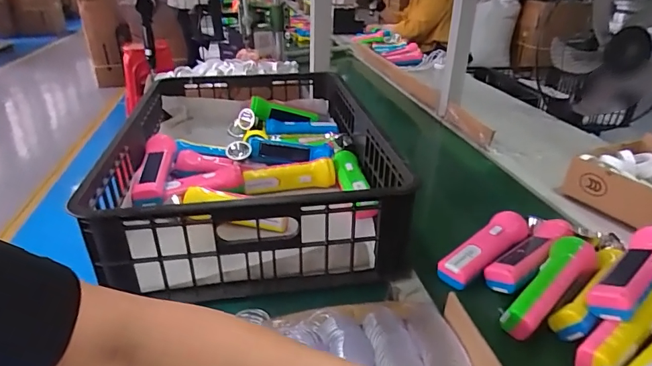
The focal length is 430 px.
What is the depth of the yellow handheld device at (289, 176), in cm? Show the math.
Edges: (243, 180), (335, 172)
True size: about 16.1 cm
Size in the image = sqrt((335 - 243)^2 + (180 - 172)^2) = 92 px
Depth = focal length * true size / size in the image = 430 * 16.1 / 92 = 75.3 cm
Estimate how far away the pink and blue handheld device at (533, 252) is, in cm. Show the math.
Edges: (490, 288), (568, 222)
True size: about 13.8 cm
Size in the image = sqrt((568 - 490)^2 + (288 - 222)^2) = 102 px
Depth = focal length * true size / size in the image = 430 * 13.8 / 102 = 58.2 cm
